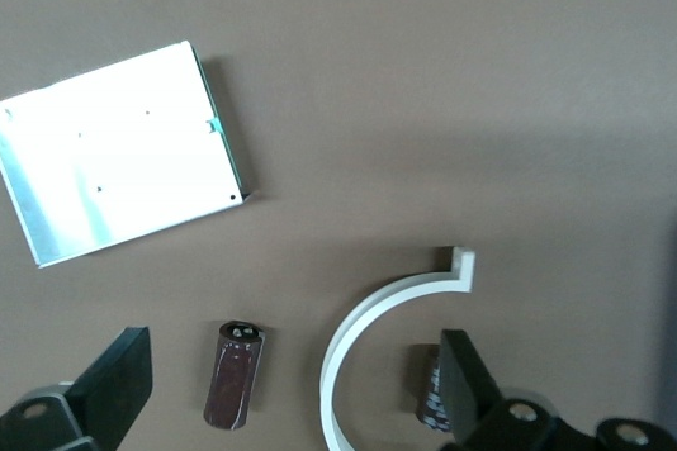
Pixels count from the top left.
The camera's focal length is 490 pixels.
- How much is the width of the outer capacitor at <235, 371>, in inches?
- The span of the outer capacitor at <235, 371> from edge to edge is 1.1 in.
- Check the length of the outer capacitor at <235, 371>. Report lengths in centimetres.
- A ruler laid along the outer capacitor at <235, 371> would read about 6.6 cm.
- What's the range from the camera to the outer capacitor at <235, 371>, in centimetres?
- The distance between the lens and the outer capacitor at <235, 371> is 31.4 cm.
